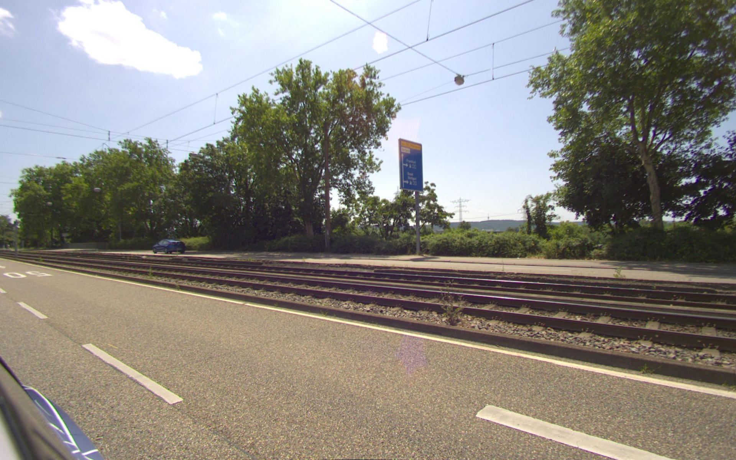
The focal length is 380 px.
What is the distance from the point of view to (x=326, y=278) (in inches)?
530

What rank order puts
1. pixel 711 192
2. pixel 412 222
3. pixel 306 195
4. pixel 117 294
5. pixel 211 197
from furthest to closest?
pixel 211 197
pixel 412 222
pixel 306 195
pixel 711 192
pixel 117 294

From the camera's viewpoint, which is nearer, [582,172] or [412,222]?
[582,172]

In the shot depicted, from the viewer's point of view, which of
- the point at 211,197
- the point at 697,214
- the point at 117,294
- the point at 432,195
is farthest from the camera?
the point at 211,197

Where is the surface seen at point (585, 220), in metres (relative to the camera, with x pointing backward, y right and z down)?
(-26.68, 15.57, -0.57)

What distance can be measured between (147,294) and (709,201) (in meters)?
26.0

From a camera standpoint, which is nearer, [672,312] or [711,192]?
[672,312]

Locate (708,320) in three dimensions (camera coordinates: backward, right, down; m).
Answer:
(-5.81, 5.25, 1.35)

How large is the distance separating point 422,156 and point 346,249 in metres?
9.60

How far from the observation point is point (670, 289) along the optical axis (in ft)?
29.9

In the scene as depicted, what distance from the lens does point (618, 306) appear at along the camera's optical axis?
277 inches

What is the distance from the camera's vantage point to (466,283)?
11.6m

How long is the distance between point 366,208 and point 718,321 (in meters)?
37.4

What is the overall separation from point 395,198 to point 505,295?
29901 millimetres

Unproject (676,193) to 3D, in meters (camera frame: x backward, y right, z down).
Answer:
(-21.05, 17.31, -1.90)

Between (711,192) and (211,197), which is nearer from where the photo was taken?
(711,192)

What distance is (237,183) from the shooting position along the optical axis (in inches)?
1776

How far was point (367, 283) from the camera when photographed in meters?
12.3

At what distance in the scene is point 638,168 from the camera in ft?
71.8

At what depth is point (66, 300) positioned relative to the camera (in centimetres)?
1029

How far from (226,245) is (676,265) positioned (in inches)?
1545

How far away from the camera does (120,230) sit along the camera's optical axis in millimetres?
69045

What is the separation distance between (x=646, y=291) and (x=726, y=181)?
16050 mm
